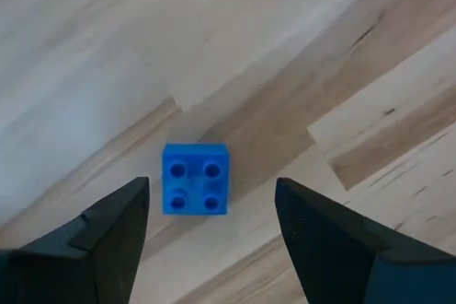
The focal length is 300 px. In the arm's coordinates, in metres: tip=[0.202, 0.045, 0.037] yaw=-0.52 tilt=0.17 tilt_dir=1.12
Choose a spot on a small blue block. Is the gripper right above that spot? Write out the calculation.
Small blue block: at (195, 162)
Spot straight below the gripper: (213, 171)
Gap right in the picture ~ -0.009 m
Gap up in the picture ~ 0.003 m
Picture right, in the arm's axes = (cos(yaw), sin(yaw)) = (cos(-0.52), sin(-0.52)) = (0.868, -0.497)
Picture up, in the arm's axes = (-sin(yaw), cos(yaw)) = (0.497, 0.868)
Move = gap right * picture right + gap up * picture up = -0.009 * (0.868, -0.497) + 0.003 * (0.497, 0.868) = (-0.006, 0.007) m
Target = tip + move = (0.202, 0.045) + (-0.006, 0.007) = (0.196, 0.052) m
Distance to move = sqrt((-0.006)**2 + 0.007**2) = 0.009 m
Lined up (within 0.02 m)? 0.009 < 0.02, so yes
